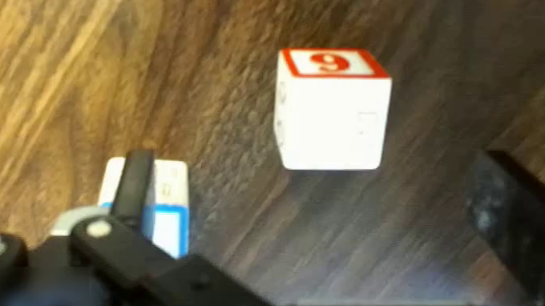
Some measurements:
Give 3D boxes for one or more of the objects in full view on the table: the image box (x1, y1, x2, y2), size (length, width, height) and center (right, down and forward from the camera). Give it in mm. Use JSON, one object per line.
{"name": "white number block", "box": [274, 49, 392, 170], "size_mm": [33, 31, 31], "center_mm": [15, -17, 193]}

